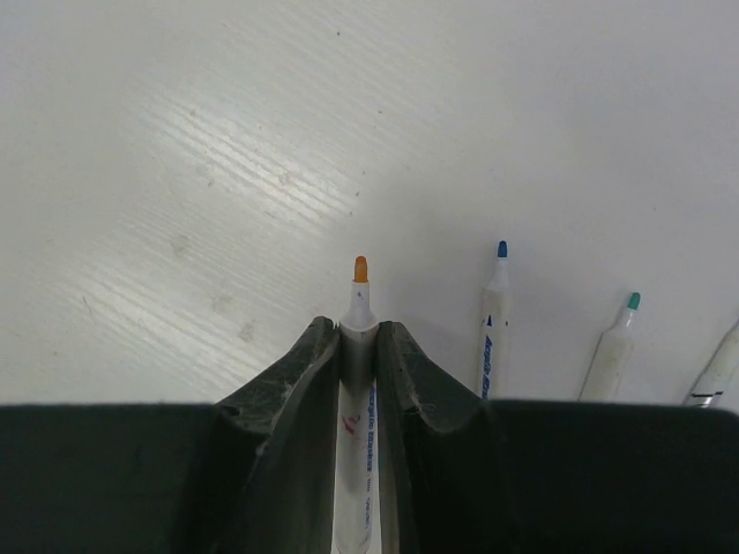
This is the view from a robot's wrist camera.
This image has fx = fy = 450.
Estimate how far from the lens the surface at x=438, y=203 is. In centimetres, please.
19.1
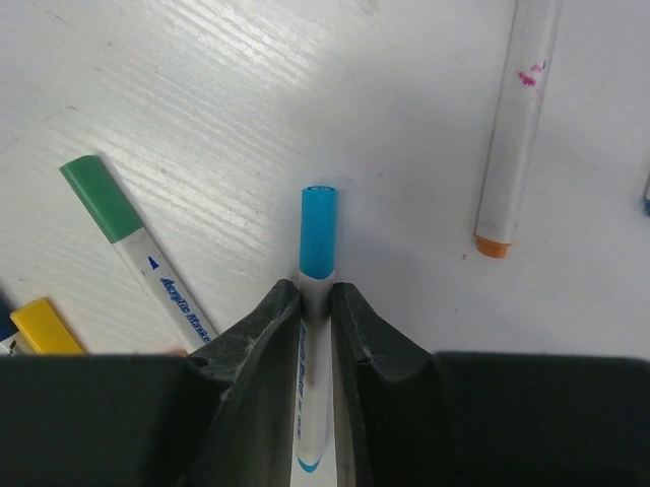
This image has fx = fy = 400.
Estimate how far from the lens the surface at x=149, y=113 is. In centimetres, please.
13.4
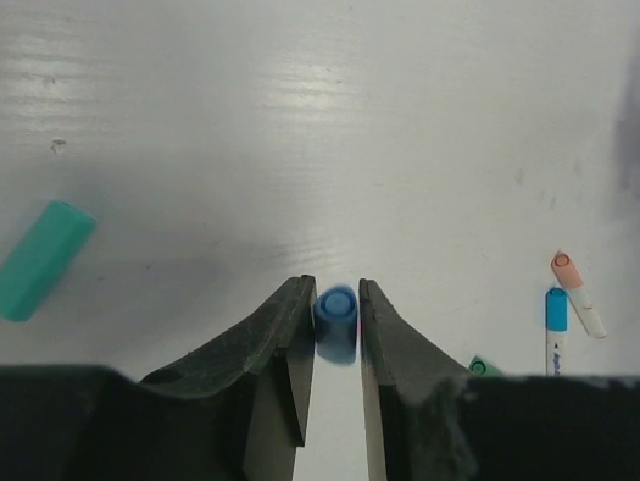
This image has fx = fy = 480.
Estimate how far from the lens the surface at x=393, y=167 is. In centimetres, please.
19.7
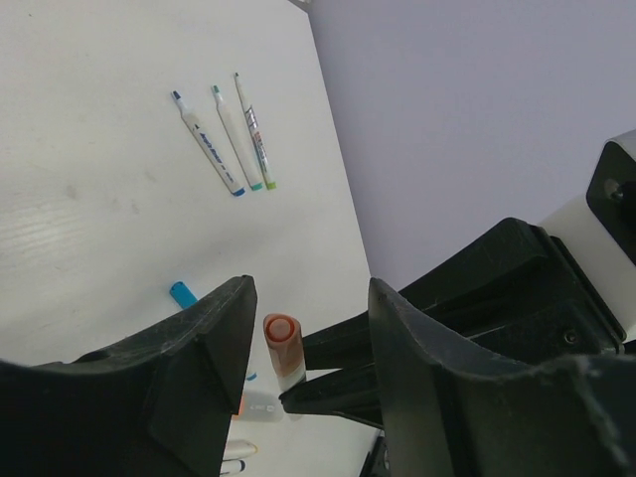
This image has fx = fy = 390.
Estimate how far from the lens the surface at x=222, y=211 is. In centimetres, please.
37.0
